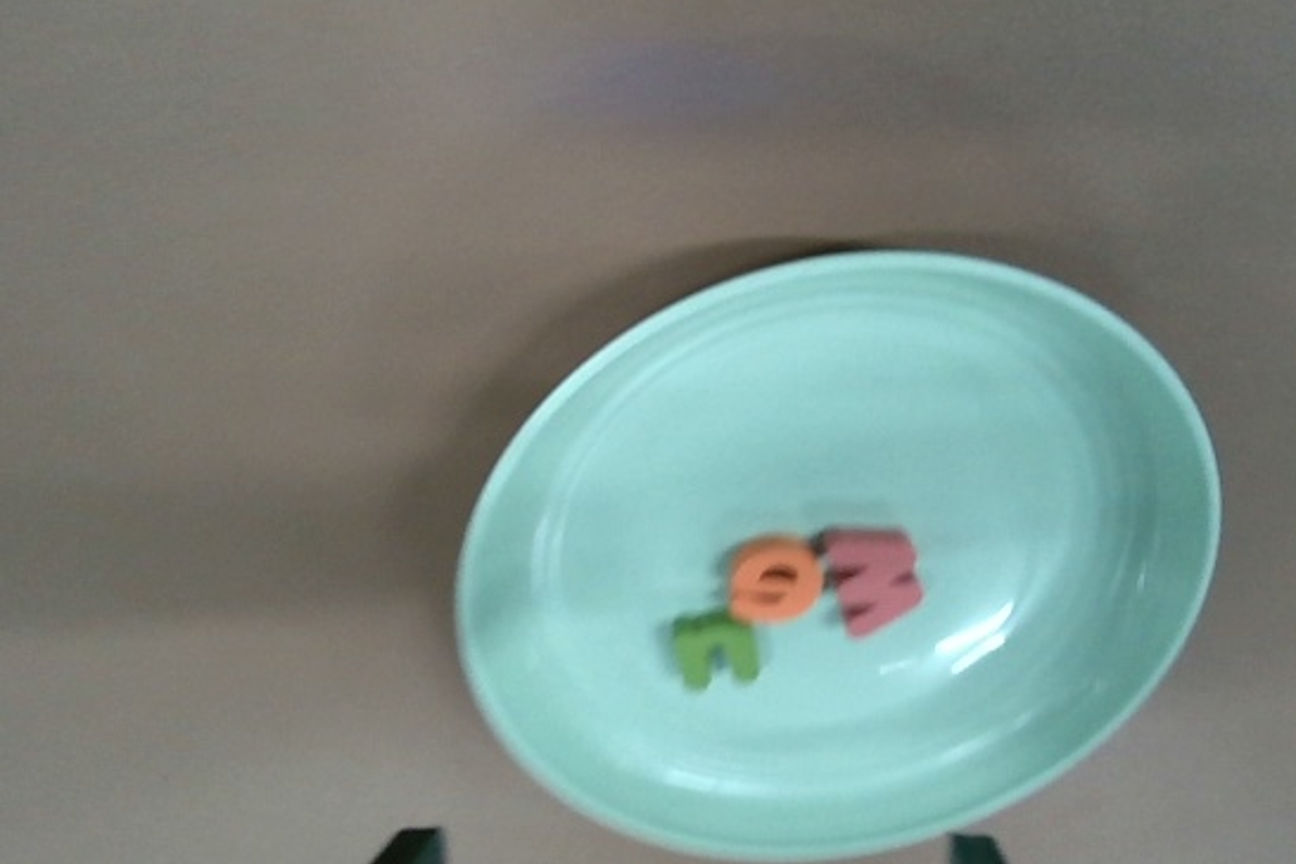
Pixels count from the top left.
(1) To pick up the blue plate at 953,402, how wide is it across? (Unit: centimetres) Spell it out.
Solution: Nineteen centimetres
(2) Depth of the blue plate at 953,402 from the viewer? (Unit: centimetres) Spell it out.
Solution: Twenty-three centimetres
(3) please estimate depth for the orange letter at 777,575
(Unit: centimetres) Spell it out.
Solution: Twenty-five centimetres
